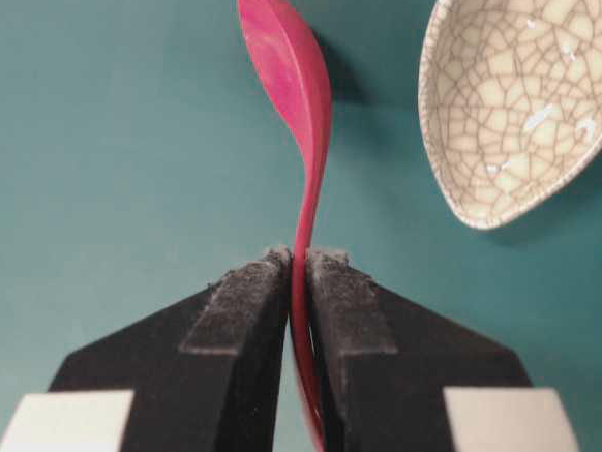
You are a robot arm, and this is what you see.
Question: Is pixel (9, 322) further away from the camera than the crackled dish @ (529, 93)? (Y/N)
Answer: Y

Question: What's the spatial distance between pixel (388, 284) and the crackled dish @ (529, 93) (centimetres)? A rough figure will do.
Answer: 8 cm

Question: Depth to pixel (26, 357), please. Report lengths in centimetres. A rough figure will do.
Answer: 26 cm

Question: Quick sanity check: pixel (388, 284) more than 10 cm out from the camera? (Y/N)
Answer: Y

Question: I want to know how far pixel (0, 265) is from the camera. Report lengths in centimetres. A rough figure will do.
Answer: 25 cm

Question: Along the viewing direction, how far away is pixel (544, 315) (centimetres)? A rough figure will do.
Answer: 23 cm

